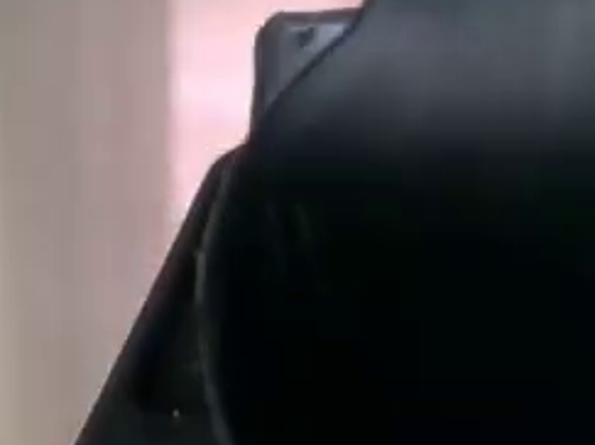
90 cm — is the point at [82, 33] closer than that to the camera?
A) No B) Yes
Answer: B)
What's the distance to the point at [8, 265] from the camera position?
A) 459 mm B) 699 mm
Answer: A)
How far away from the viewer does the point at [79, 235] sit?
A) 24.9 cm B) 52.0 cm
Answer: B)
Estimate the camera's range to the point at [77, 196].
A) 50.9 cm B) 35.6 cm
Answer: A)
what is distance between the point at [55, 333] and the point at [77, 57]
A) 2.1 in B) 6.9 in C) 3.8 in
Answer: B)
